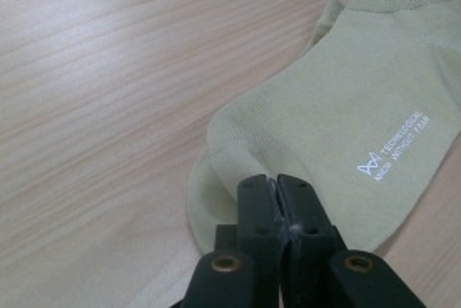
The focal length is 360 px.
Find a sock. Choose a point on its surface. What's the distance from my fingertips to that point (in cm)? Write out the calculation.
Where the fingertips would meet: pixel (268, 206), depth ≈ 11.4 cm
Sock: pixel (351, 123), depth ≈ 17.5 cm
Forward = object depth - fingertip depth = 17.5 - 11.4 = 6.1 cm
Right of the fingertips ≈ 4.6 cm
Down from the fingertips ≈ -3.6 cm
Distance = sqrt(forward^2 + right^2 + down^2) = sqrt(6.1^2 + 4.6^2 + (-3.6)^2) = 8.4 cm
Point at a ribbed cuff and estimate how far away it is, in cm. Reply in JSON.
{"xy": [386, 4], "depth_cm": 21.5}
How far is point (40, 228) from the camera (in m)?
0.140
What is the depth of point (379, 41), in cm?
20.2
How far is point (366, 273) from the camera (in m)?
0.069
